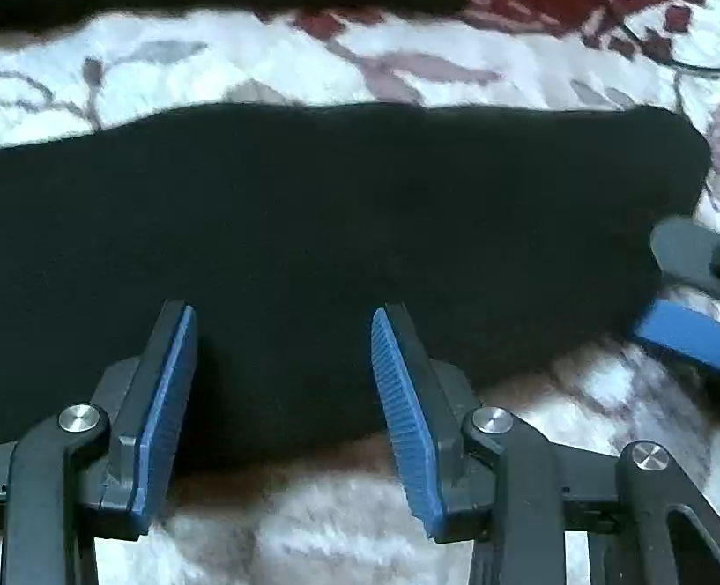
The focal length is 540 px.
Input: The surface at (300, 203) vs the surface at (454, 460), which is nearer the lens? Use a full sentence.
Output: Of the surface at (454, 460) and the surface at (300, 203), the one nearer the lens is the surface at (454, 460).
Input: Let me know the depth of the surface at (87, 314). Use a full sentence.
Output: From the viewpoint of this photo, the surface at (87, 314) is 13 cm away.
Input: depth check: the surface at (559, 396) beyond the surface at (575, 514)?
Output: yes
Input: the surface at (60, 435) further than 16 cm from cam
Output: no
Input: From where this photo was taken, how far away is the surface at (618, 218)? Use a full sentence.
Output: The camera's distance to the surface at (618, 218) comes out to 19 cm.
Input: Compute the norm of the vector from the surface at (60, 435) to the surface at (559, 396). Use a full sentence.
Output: Between the surface at (60, 435) and the surface at (559, 396), the distance is 14 cm.
